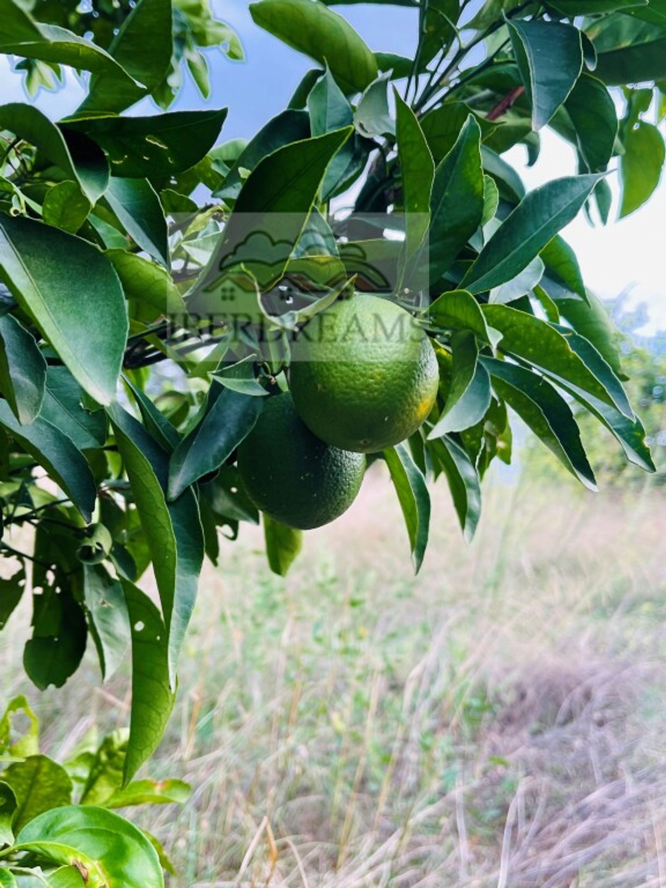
Query: Would you mind estimating how wide the citrus fruit at x=362, y=375 is, in inches?
Result: 2.7
Query: I'd like the real length of the glossy leaf at x=162, y=527, please. Give it in inches.
Result: 4.8
